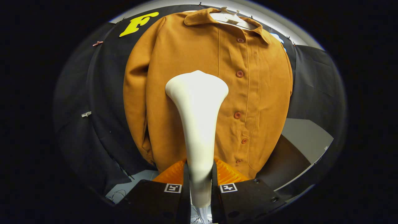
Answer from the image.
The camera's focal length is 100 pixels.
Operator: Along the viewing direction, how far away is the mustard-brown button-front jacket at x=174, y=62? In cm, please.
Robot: 15.0 cm
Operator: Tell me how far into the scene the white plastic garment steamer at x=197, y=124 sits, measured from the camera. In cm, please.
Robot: 11.1 cm
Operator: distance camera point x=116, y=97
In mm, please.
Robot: 464 mm
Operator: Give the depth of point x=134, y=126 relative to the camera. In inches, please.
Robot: 7.2 in
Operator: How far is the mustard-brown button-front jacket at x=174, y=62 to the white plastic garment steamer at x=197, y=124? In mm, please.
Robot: 131 mm
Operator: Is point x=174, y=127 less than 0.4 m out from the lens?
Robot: yes
